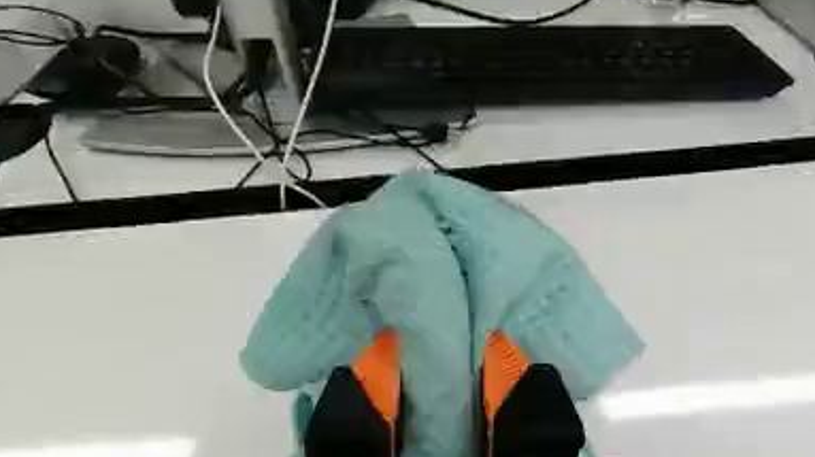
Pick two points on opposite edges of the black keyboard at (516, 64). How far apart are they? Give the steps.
Real size ≈ 41.7 cm
Endpoints: (323, 69), (768, 58)
Size in the image = √((768 − 323)² + (69 − 58)²) = 445 px
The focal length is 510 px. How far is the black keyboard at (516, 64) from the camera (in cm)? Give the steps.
Distance from the camera = focal length × real size ÷ size in the image = 510 × 41.7 ÷ 445 = 47.8 cm
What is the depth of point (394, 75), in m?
0.442
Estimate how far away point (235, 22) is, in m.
0.364
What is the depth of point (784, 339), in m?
0.329
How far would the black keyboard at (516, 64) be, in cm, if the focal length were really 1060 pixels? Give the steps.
Distance from the camera = focal length × real size ÷ size in the image = 1060 × 41.7 ÷ 445 = 99.3 cm
